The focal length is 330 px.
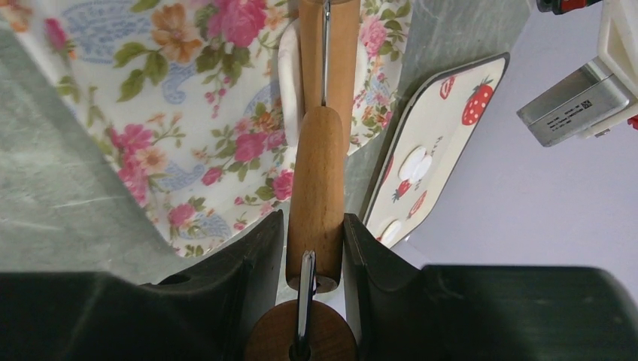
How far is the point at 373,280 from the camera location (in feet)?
0.23

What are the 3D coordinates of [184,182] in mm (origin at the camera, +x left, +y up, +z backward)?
(84, -2, -194)

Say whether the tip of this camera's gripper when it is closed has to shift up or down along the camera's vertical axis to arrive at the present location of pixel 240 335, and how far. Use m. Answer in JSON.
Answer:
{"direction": "down", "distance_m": 0.021}

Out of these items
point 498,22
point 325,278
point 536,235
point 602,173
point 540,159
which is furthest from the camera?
point 536,235

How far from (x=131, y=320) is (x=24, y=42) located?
108 mm

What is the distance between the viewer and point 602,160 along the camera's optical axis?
471 millimetres

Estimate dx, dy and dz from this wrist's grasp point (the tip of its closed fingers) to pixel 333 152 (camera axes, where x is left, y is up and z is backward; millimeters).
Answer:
(-10, 31, -3)

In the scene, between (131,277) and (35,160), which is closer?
(35,160)

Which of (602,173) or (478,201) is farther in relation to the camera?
(478,201)

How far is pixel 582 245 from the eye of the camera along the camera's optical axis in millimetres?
527

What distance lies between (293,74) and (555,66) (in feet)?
1.52

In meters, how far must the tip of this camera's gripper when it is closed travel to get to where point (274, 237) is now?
0.03

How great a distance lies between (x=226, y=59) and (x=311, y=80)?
0.05 metres

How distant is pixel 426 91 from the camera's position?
0.35 metres

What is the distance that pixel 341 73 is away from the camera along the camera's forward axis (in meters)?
0.18

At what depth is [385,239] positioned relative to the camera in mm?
569

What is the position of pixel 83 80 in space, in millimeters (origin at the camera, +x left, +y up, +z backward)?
(94, 39, -126)

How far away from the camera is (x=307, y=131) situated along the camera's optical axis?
0.529 feet

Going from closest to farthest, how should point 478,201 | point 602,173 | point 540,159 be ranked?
point 602,173, point 540,159, point 478,201

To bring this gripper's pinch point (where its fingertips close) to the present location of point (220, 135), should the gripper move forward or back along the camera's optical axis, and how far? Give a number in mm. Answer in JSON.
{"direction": "forward", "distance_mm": 45}

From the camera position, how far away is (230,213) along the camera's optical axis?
23.7 cm

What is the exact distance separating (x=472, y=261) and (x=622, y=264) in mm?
247

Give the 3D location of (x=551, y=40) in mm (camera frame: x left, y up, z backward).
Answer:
(-326, 199, -466)

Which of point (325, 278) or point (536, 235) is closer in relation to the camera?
point (325, 278)

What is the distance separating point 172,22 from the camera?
14.0cm

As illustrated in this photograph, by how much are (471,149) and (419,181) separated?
0.15 m

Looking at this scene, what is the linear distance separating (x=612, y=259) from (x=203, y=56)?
0.64 metres
